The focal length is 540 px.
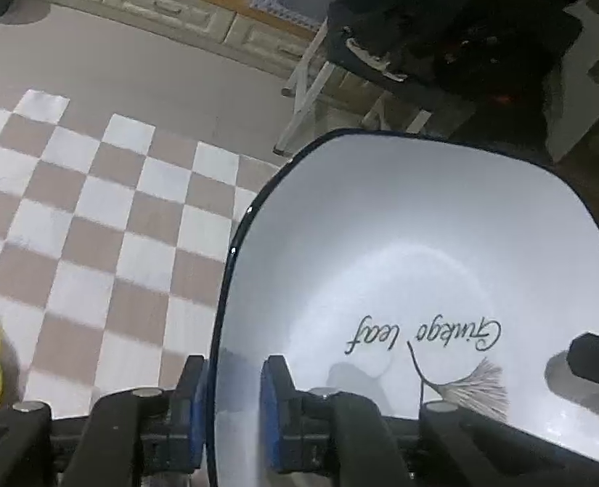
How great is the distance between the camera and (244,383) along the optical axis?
0.149m

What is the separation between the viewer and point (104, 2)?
1.757 metres

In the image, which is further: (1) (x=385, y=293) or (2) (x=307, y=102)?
(2) (x=307, y=102)

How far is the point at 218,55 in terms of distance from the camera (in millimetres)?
1969

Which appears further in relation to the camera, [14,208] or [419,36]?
[419,36]

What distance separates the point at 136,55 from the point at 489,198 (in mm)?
1802

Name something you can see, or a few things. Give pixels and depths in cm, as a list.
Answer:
- white ginkgo-leaf plate (422,294): 19.6 cm
- checked worktop (95,206): 37.0 cm

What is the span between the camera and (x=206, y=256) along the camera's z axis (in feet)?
1.285

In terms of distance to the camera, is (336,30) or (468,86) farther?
(468,86)

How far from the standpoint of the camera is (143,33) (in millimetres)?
1851

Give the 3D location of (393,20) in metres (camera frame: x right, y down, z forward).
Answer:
(0.313, -0.710, 1.627)

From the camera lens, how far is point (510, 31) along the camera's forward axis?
1.790 metres

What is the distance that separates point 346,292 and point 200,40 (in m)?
1.933

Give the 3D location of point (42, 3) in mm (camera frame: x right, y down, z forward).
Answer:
(-933, -898, 1711)

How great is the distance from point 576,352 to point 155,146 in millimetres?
354

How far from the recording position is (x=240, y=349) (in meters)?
0.150

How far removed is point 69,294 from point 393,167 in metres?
0.231

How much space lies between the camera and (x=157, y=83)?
5.631 ft
